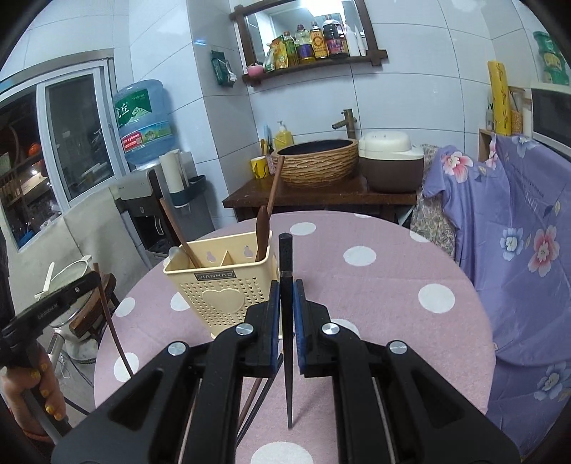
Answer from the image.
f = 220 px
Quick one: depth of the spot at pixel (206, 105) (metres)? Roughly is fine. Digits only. 0.81
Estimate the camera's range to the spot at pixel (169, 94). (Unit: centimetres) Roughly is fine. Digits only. 81
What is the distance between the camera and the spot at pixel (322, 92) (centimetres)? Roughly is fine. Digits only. 97
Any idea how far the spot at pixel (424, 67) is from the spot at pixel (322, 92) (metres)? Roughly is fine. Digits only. 0.57
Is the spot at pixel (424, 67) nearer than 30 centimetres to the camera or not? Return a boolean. False
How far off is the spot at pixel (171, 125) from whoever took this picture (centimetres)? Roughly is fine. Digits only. 90
